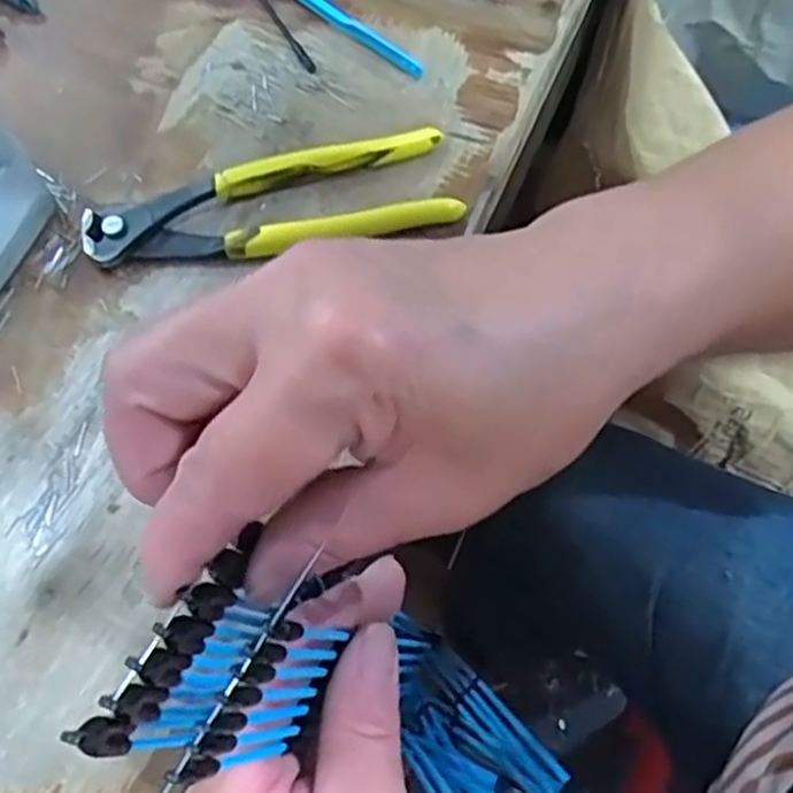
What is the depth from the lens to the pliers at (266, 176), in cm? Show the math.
Opposite edges: (95, 263), (453, 197)
Physical size parallel to the image plane ≈ 16.4 cm
Apparent size = √((453 − 95)² + (263 − 197)²) = 364 px
Focal length ≈ 830 px
Distance from the camera = focal length × physical size / apparent size = 830 × 16.4 / 364 = 37.4 cm
